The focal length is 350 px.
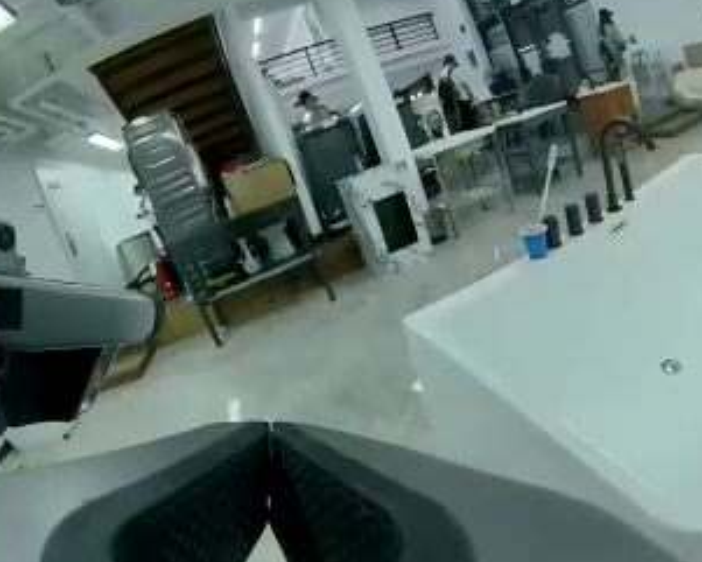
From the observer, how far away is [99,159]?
4.216 meters

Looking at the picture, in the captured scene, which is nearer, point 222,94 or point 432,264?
point 432,264

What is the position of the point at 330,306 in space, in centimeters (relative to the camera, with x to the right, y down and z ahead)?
(-15.3, 19.3, 265.5)

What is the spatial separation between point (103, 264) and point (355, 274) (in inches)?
144.56

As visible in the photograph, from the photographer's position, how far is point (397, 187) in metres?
2.648

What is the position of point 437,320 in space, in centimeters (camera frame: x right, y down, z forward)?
(20.5, 9.4, 84.8)

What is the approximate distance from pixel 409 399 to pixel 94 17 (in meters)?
3.524

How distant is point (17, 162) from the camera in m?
2.706

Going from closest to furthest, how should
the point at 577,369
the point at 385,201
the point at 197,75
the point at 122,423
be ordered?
the point at 577,369 → the point at 122,423 → the point at 385,201 → the point at 197,75

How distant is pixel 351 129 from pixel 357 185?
939 mm

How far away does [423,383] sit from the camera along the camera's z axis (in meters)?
0.946

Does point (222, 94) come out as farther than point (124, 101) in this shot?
Yes

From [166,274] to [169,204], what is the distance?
741mm

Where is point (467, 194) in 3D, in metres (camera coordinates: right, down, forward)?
(1.097, -0.781, 3.239)

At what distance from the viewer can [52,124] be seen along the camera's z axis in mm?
2937

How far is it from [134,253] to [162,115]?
2.688m

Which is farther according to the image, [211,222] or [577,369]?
[211,222]

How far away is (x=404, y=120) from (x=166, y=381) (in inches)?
126.12

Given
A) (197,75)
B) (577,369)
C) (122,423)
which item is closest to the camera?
(577,369)

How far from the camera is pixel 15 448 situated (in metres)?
1.738

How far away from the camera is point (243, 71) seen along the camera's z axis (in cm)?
285.5

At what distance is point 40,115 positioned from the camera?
2.457m

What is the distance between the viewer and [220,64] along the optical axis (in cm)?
319.3
